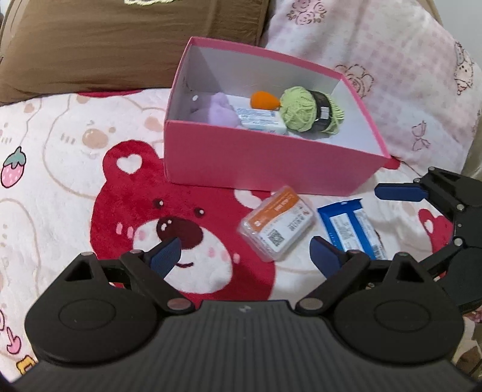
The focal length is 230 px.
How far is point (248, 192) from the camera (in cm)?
30.0
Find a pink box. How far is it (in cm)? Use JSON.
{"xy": [201, 154], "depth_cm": 22.8}
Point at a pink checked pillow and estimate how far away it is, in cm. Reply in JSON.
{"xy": [419, 83], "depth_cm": 33.5}
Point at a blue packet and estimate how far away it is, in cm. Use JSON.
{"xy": [348, 226], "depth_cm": 28.9}
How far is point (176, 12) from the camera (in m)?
0.274
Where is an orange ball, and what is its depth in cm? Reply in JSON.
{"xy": [261, 99], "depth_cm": 35.7}
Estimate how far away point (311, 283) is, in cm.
24.9
